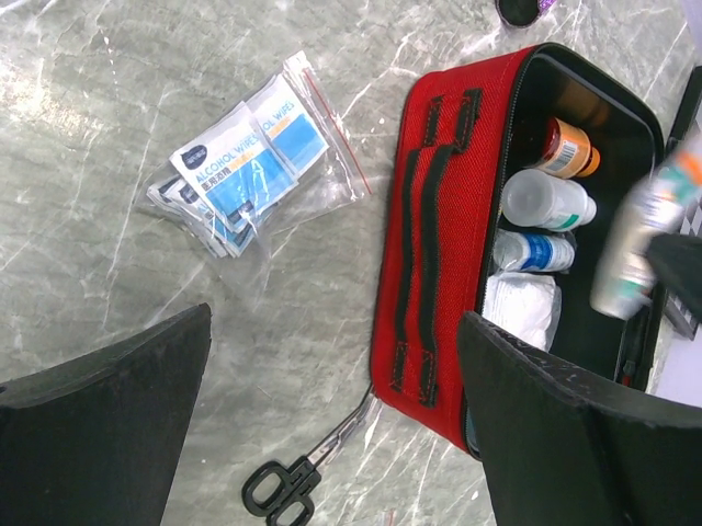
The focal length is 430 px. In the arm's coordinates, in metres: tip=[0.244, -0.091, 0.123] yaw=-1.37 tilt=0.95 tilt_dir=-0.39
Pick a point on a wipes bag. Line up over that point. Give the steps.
Wipes bag: pixel (247, 164)
Where the gripper would land: (215, 273)
Offset right in the picture ≈ 0.011 m
Offset up in the picture ≈ 0.058 m
Picture right, in the arm's axes = (cos(yaw), sin(yaw)) = (cos(-1.37), sin(-1.37)) = (0.199, -0.980)
Picture up, in the arm's axes = (-sin(yaw), cos(yaw)) = (0.980, 0.199)
Move = offset right × picture right + offset up × picture up = 0.011 × (0.199, -0.980) + 0.058 × (0.980, 0.199) = (0.059, 0.001) m
New position = tip + move = (0.244, -0.091) + (0.059, 0.001) = (0.303, -0.090) m
Distance to move = √(0.059² + 0.001²) = 0.059 m
Lined up to begin with (within 0.02 m)? 0.059 ≥ 0.02, so no
